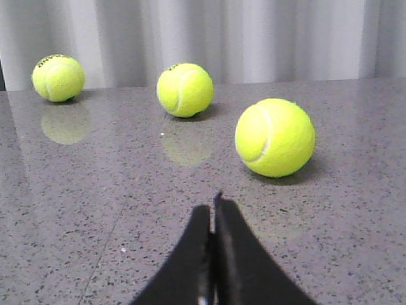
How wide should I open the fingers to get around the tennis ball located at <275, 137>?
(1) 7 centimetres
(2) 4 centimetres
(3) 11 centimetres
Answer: (1)
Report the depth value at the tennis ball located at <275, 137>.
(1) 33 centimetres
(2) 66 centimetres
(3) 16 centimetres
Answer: (1)
